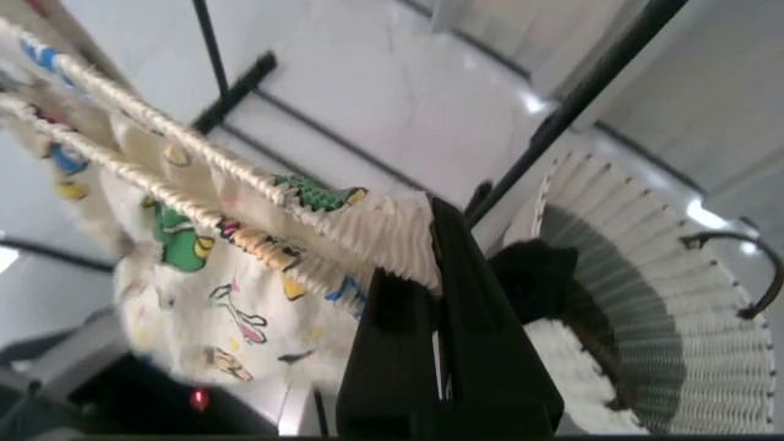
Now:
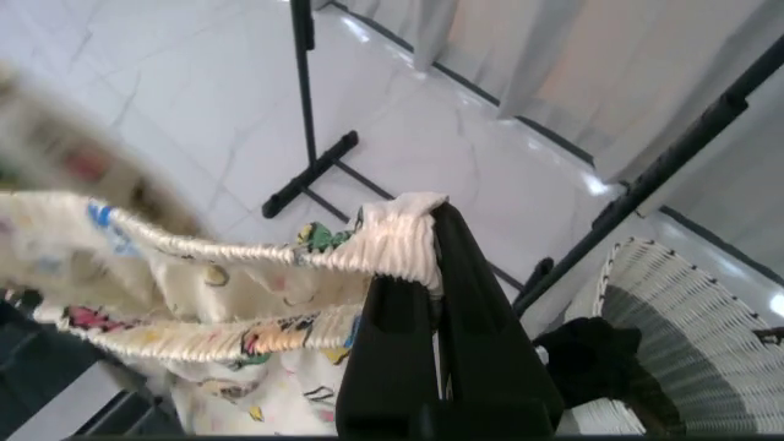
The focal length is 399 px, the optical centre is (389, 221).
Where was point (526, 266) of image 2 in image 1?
[465, 190]
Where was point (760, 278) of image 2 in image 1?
[680, 186]
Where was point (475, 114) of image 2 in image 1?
[407, 29]
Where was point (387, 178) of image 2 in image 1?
[314, 105]
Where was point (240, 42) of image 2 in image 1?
out of view
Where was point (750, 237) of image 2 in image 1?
[674, 147]
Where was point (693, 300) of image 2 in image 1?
[627, 213]
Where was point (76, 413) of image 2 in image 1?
out of view
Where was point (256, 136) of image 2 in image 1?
[153, 63]
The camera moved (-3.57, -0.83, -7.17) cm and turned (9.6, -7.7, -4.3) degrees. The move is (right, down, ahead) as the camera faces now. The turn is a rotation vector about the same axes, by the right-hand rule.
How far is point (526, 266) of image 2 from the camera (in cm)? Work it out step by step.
Same point in image 1: (465, 190)
Lens distortion: small
With the camera's turn undone = (465, 190) rotated by (-9.6, 7.7, 4.3) degrees = (522, 265)
Shift in x = 522 - 526 = -4 px, too small to triangulate
Estimated depth ≈ 115.7 cm
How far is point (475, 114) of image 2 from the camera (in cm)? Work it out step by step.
Same point in image 1: (407, 29)
Lens distortion: small
With the camera's turn undone = (407, 29) rotated by (-9.6, 7.7, 4.3) degrees = (470, 107)
Shift in y = 107 - 114 = -7 px, too small to triangulate
Estimated depth ≈ 145.6 cm
